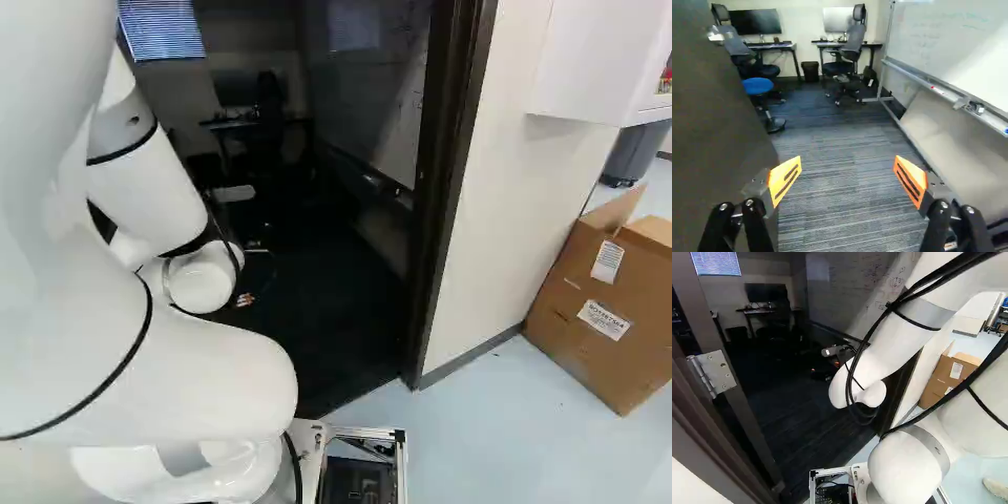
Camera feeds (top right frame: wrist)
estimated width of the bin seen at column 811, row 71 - 31.4 cm
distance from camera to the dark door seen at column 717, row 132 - 44.2 cm
